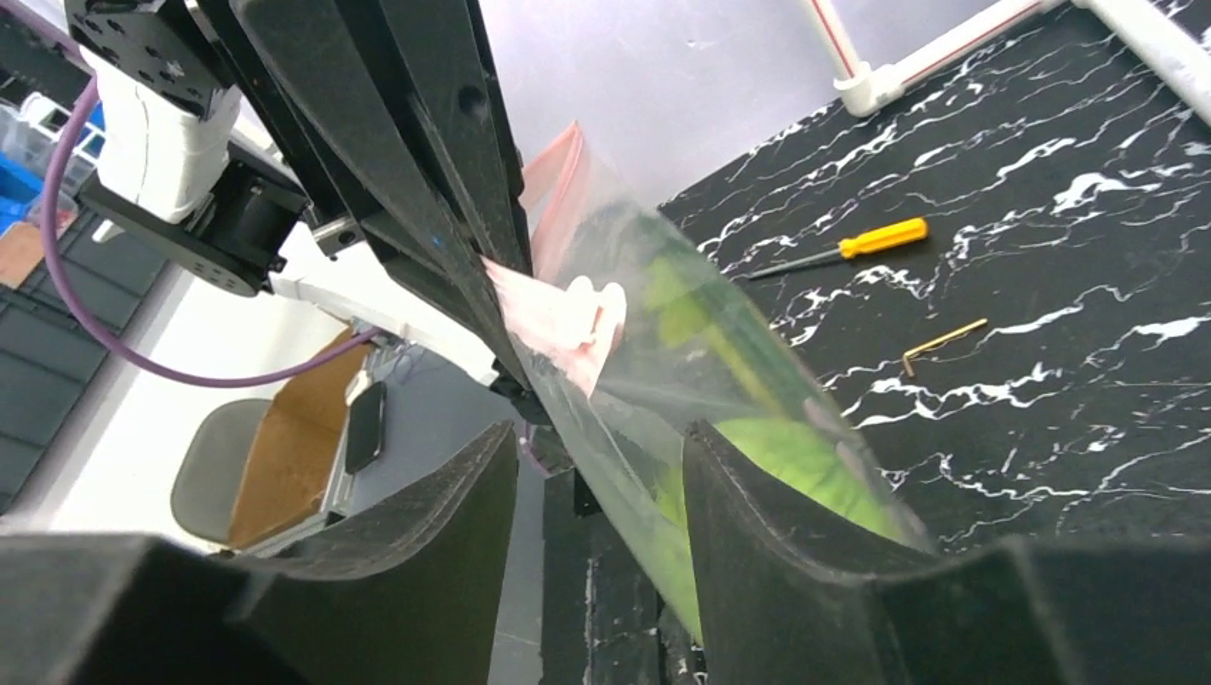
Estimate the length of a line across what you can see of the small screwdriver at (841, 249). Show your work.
True size ≈ 16.5 cm
Endpoints: (745, 276), (927, 226)
Size in the image = sqrt((927 - 745)^2 + (276 - 226)^2) = 189 px
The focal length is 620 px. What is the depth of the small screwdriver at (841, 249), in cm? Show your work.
Depth = focal length * true size / size in the image = 620 * 16.5 / 189 = 54.1 cm
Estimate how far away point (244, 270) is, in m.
0.428
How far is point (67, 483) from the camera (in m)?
1.839
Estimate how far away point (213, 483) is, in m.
1.311
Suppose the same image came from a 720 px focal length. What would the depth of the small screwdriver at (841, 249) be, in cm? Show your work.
Depth = focal length * true size / size in the image = 720 * 16.5 / 189 = 62.9 cm
